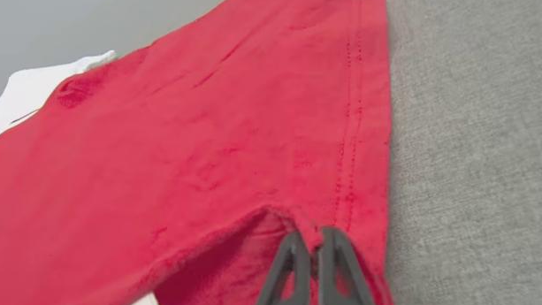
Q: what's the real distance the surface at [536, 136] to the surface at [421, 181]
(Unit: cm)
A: That's roughly 3.9 cm.
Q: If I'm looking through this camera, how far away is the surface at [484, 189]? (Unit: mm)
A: The camera is 135 mm from the surface at [484, 189].
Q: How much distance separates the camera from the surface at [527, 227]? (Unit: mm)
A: Maybe 120 mm.
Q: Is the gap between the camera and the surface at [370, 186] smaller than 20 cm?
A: yes
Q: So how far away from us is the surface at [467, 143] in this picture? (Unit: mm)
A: The depth is 150 mm.
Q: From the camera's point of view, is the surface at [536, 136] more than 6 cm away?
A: yes
